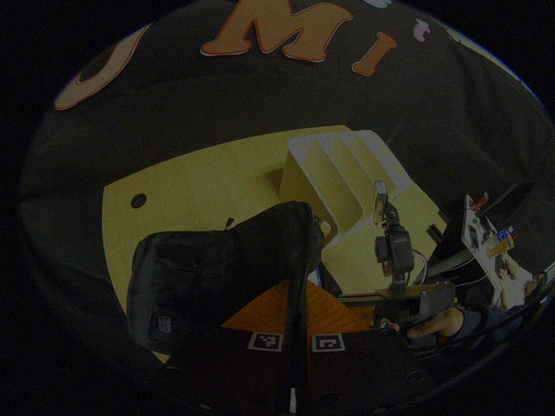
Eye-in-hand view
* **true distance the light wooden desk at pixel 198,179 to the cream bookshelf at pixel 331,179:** 38.1 cm.
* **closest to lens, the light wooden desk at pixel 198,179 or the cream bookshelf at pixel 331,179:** The cream bookshelf.
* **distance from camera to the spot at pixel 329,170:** 41.0 cm.
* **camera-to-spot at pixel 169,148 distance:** 50.6 cm.
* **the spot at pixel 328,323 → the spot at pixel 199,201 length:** 47.2 cm.
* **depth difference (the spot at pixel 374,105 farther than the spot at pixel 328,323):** 65.5 cm.
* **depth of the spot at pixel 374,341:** 5.0 cm.
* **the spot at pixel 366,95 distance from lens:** 63.6 cm.
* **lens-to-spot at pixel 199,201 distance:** 47.5 cm.
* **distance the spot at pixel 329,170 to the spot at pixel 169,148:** 50.0 cm.
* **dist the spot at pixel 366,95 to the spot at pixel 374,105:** 13.6 cm.
